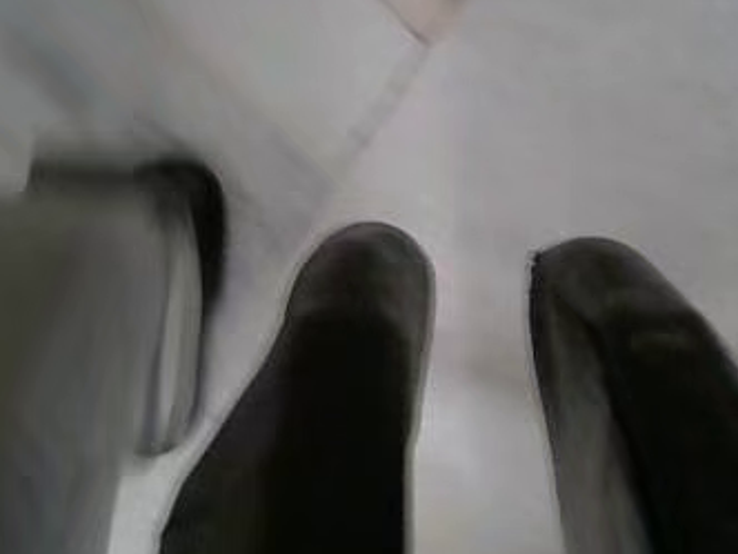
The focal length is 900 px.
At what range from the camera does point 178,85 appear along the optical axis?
0.592m

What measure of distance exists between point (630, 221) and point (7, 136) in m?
0.430

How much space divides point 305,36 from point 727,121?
0.999 ft

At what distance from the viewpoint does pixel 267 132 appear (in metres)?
0.602

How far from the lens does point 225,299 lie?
0.626 metres

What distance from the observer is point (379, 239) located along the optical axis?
95 mm

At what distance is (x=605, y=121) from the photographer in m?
0.616

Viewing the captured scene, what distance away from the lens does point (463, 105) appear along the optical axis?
23.94 inches

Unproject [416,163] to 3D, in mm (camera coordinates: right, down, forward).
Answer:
(33, -79, 615)

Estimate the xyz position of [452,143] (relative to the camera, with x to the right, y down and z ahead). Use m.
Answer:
(0.057, -0.093, 0.614)

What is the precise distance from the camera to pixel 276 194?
2.002 feet

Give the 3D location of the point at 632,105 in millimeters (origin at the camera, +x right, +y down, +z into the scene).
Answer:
(185, -121, 615)

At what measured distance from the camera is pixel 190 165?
0.604 metres

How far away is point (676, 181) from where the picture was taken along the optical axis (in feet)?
2.060

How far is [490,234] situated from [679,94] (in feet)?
0.548

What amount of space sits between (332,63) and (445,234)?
0.142m
